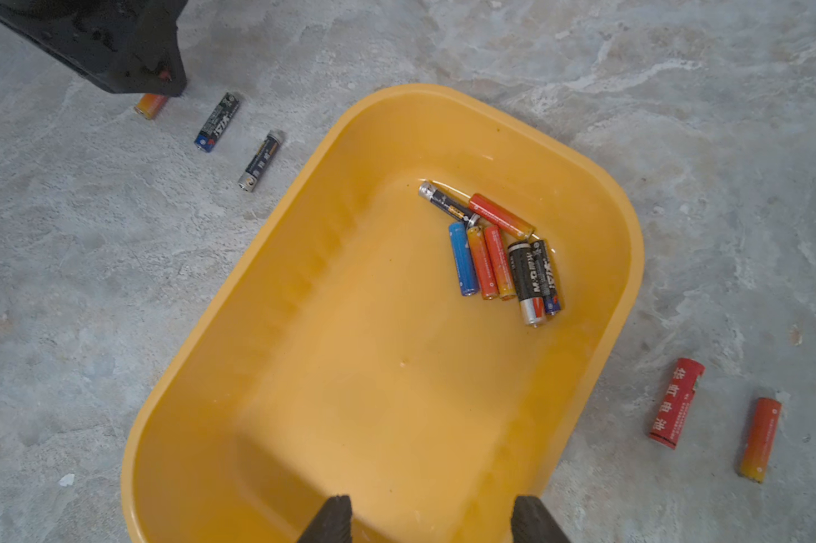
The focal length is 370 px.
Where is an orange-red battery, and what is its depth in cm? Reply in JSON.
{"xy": [482, 261], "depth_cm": 23.3}
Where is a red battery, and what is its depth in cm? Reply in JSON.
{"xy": [675, 407], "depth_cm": 20.9}
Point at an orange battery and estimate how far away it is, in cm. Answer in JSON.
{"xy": [767, 410], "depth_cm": 20.9}
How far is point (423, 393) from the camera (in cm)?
22.8
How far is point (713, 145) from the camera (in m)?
0.252
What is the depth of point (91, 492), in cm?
23.1
